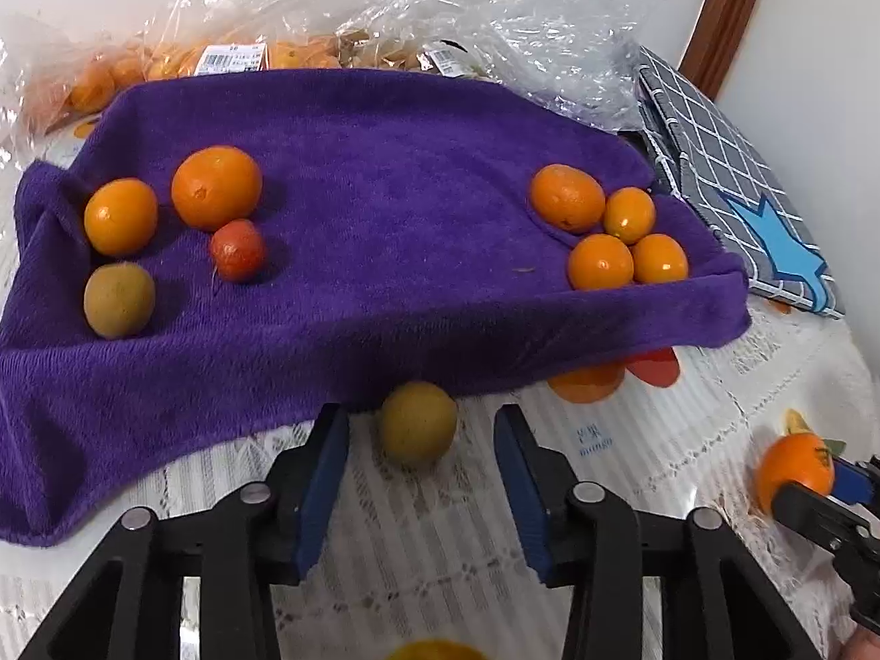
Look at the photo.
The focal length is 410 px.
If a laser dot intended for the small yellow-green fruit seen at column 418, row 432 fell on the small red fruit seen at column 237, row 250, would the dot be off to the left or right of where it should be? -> left
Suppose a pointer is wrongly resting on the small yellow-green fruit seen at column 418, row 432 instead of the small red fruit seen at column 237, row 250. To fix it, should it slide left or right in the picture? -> left
